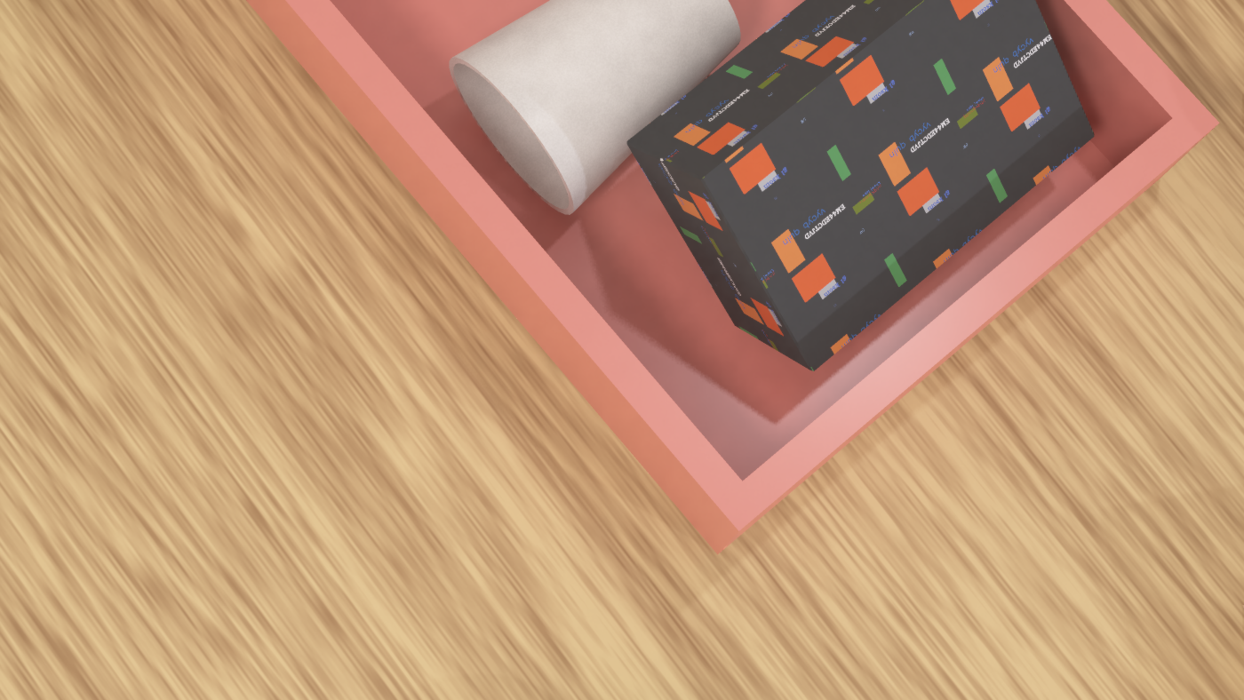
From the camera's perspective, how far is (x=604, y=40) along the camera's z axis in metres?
0.810

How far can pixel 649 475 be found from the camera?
85.2cm

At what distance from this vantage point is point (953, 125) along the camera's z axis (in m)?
0.808

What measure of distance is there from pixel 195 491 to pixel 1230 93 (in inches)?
19.11

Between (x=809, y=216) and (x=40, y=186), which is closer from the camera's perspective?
(x=809, y=216)

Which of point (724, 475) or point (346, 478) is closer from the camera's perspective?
point (724, 475)

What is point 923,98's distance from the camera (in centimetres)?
79.7

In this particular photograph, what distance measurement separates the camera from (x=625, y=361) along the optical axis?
2.576 feet

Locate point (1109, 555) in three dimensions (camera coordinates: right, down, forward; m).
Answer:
(0.206, 0.087, 0.857)

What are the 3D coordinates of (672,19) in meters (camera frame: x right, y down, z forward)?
(0.020, -0.134, 0.819)

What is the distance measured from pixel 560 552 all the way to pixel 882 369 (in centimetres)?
15.8

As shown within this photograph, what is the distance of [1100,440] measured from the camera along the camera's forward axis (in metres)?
0.868

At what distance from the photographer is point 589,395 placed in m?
0.843

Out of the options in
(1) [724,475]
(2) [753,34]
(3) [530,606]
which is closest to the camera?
(1) [724,475]

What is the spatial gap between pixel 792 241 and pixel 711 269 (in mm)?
55

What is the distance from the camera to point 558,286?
0.790 m

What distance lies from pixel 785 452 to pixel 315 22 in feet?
0.829
